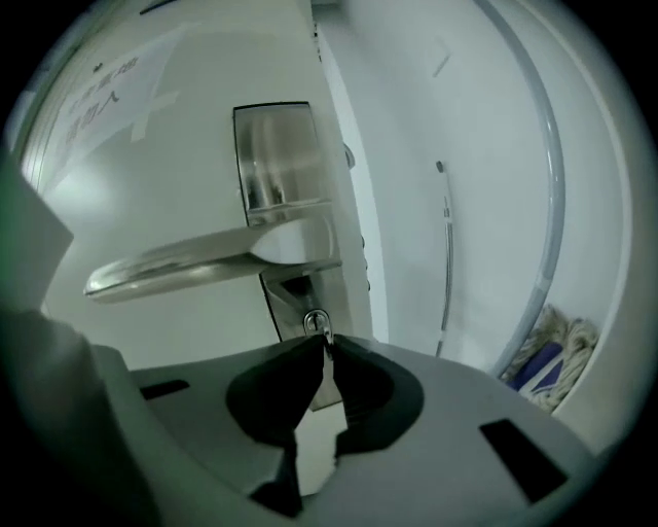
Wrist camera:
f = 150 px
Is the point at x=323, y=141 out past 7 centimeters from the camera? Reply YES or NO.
YES
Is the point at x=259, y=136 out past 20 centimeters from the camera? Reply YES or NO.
NO
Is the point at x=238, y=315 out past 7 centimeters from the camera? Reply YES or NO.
YES
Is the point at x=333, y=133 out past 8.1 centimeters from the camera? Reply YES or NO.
YES
